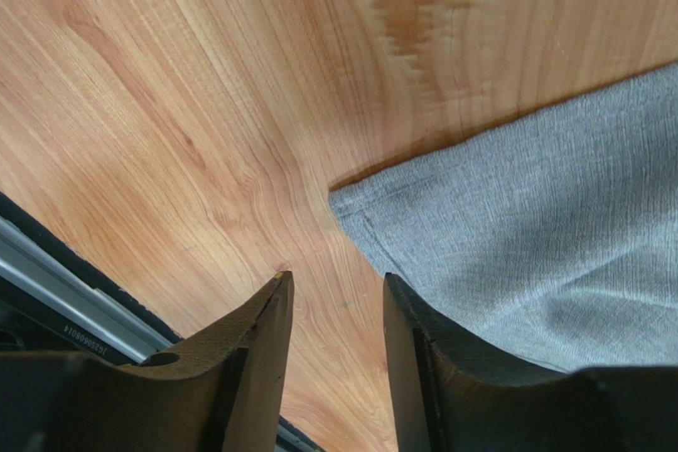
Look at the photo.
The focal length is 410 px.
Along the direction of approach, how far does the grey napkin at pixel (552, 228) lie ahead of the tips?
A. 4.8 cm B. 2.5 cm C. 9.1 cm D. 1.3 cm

B.

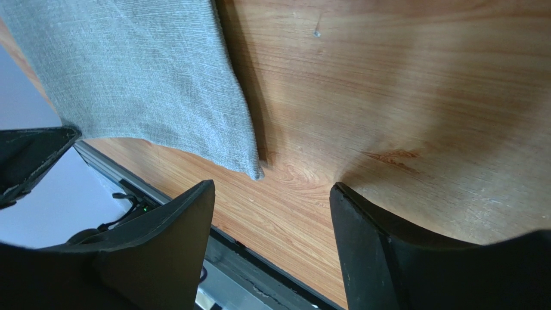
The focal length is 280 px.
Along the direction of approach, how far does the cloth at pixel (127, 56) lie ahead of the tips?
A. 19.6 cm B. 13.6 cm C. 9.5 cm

C.

